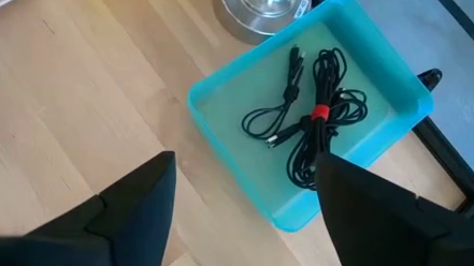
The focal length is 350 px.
How much farther forward along the gripper's axis is the teal bin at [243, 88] than the fingertips in meters?
0.335 m

